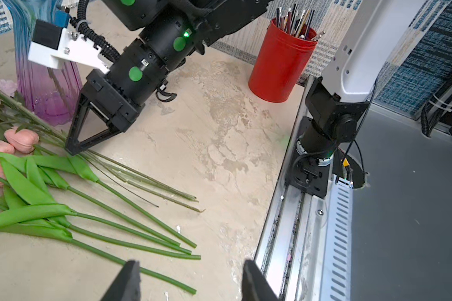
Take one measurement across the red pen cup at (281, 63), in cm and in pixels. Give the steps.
Actual size ≈ 14.9 cm
Edge pixels: (268, 100), (292, 36)
Size in the image = √((292 - 268)² + (100 - 36)²) = 68 px
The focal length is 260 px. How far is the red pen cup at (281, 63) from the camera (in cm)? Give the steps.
Depth = focal length · actual size / size in the image = 260 · 14.9 / 68 = 57.0 cm
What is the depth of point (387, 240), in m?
0.418
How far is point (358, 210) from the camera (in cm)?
45.0
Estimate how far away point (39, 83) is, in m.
0.406
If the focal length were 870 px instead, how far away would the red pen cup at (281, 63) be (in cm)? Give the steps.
Depth = focal length · actual size / size in the image = 870 · 14.9 / 68 = 190.6 cm
